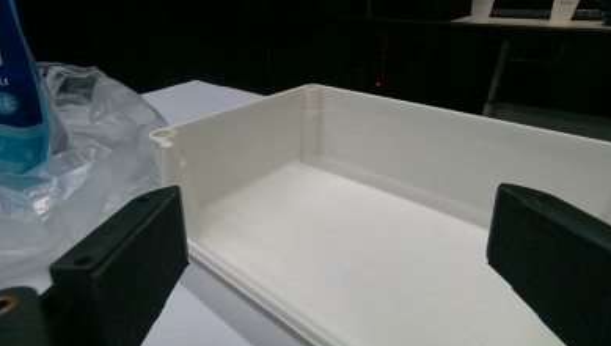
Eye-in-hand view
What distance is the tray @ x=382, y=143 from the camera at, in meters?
~0.334 meters
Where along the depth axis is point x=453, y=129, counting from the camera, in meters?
~0.286 meters
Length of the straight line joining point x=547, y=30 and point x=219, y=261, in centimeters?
~107.1 centimeters
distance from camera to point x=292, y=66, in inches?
~66.5 inches
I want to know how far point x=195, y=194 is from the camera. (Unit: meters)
~0.290 meters
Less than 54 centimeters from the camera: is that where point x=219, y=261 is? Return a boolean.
true
